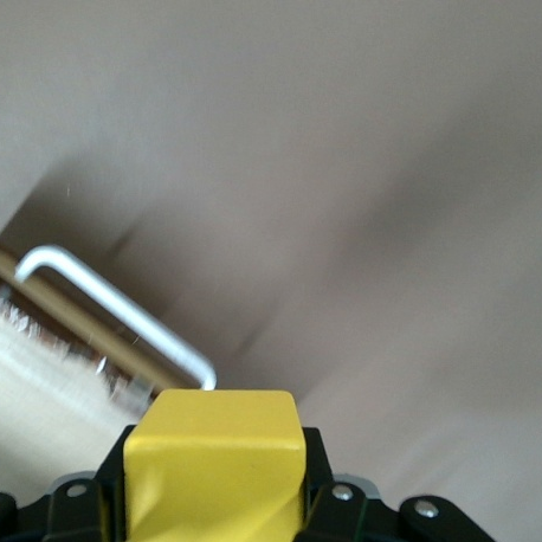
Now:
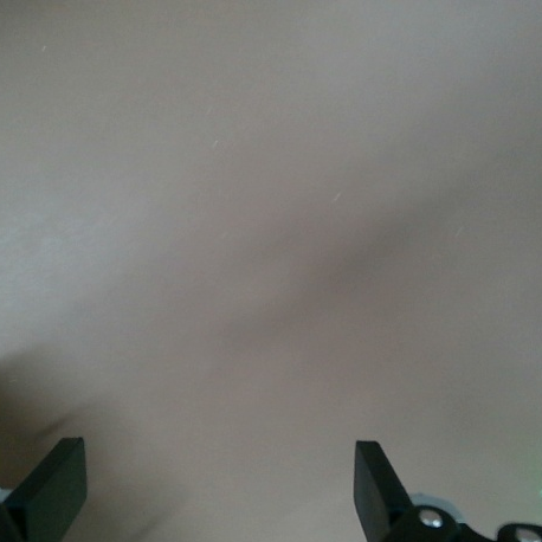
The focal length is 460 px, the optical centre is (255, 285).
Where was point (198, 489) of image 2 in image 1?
[293, 287]
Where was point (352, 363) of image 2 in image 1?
[448, 102]
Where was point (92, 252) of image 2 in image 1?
[117, 15]
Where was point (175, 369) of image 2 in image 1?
[242, 147]
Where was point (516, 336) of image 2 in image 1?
out of view
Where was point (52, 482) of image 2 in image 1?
on the gripper
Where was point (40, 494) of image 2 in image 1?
on the gripper
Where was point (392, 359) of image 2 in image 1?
[497, 87]
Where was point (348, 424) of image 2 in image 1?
[453, 181]
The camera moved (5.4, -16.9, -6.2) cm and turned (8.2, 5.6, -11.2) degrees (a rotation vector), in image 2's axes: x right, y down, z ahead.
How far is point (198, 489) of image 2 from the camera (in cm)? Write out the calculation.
Same point in image 1: (293, 287)
Lens distortion: small
With the camera's turn undone = (293, 287) rotated by (-8.2, -5.6, 11.2) degrees = (241, 356)
Parallax in y = 356 - 489 = -133 px
Pixels from centre = 356 - 285 = 71 px
Depth = (focal length * move down - pixels from centre * move ahead) / parallax = (460 * (-16.9) - 71 * (-6.2)) / (-133) = (-7774 - (-440.2)) / (-133) = -7333.8 / (-133) = 55.1 cm
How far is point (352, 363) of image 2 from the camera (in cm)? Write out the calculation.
Same point in image 1: (448, 102)
Lens distortion: small
With the camera's turn undone = (448, 102) rotated by (-8.2, -5.6, 11.2) degrees = (414, 212)
Parallax in y = 212 - 363 = -151 px
Pixels from centre = 212 - 285 = -73 px
Depth = (focal length * move down - pixels from centre * move ahead) / parallax = (460 * (-16.9) - (-73) * (-6.2)) / (-151) = (-7774 - 452.6) / (-151) = -8226.6 / (-151) = 54.5 cm
